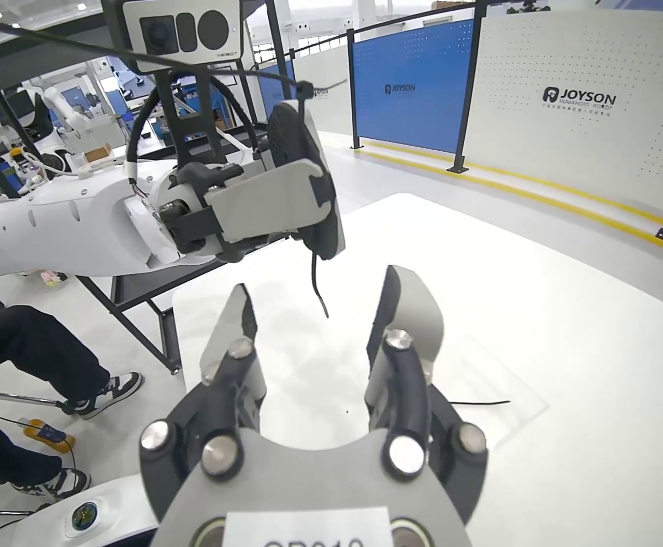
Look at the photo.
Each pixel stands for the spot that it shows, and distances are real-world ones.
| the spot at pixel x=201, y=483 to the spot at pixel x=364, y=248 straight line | 17.5 inches |
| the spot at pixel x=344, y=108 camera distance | 130.8 inches |
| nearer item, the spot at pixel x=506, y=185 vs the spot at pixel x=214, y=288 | The spot at pixel x=214, y=288 |
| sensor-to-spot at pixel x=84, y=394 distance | 31.8 inches |
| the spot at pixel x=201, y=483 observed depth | 2.1 inches |
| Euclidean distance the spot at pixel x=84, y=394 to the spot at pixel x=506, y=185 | 105.2 inches |
